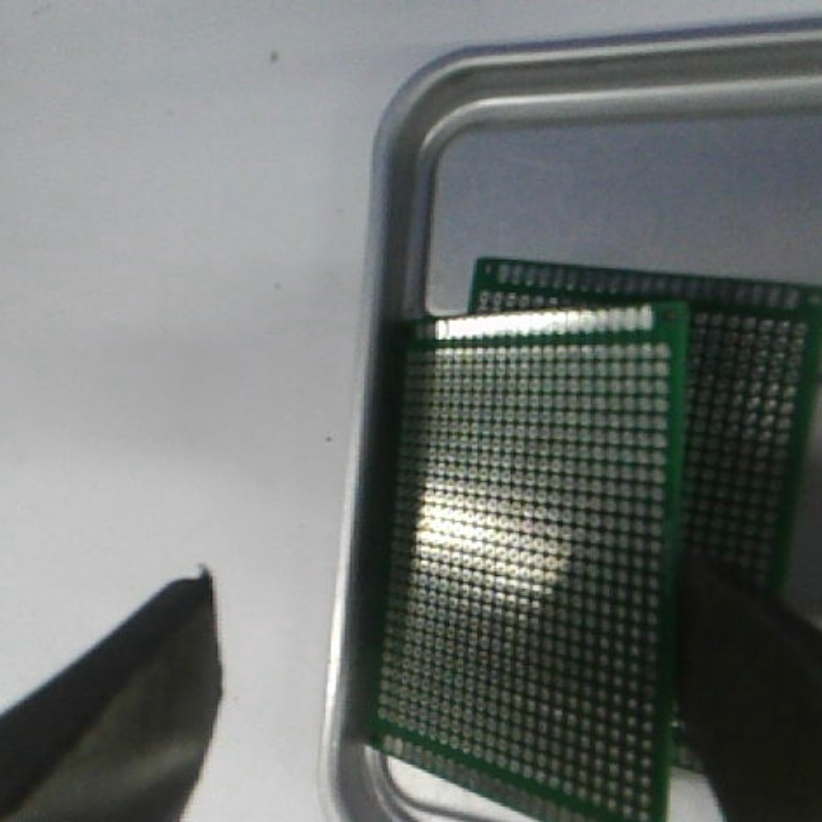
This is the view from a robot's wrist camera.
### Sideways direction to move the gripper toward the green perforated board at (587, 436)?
right

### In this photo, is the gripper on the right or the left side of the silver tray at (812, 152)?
left

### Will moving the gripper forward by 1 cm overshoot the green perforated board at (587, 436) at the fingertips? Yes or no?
No.

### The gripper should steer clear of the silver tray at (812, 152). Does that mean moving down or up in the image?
down

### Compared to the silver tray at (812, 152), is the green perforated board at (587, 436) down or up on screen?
down

